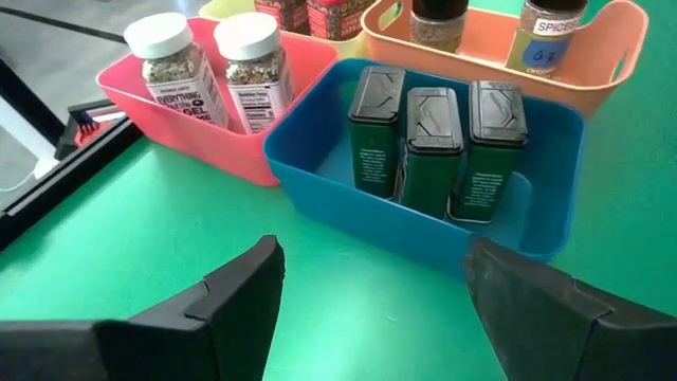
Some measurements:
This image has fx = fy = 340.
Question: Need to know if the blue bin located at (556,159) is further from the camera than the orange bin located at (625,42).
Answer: no

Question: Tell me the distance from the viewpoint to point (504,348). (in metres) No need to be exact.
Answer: 0.08 m

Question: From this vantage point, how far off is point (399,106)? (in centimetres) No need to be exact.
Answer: 22 cm

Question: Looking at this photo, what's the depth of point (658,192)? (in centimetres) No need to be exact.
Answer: 26 cm

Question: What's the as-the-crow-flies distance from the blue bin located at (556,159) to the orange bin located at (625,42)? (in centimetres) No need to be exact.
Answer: 13 cm

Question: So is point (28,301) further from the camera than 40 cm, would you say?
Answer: no

